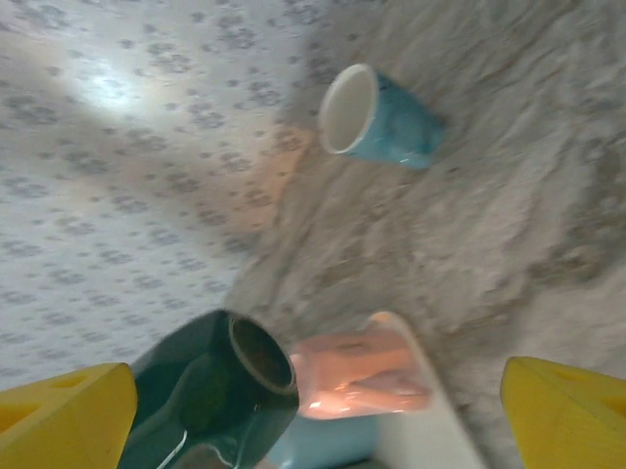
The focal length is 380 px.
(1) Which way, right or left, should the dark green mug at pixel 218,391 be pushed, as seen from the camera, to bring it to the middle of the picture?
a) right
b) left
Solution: a
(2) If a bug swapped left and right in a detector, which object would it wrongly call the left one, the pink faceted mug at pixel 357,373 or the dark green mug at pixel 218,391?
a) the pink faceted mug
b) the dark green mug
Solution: a
